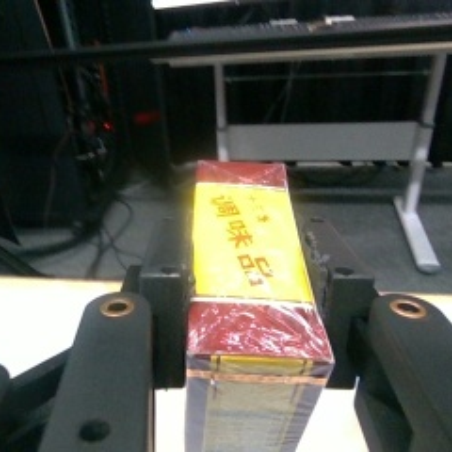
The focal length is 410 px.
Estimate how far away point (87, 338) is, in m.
0.057
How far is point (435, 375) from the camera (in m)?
0.052
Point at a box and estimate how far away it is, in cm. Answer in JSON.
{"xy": [260, 356], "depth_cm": 6.0}
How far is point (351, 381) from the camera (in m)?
0.077
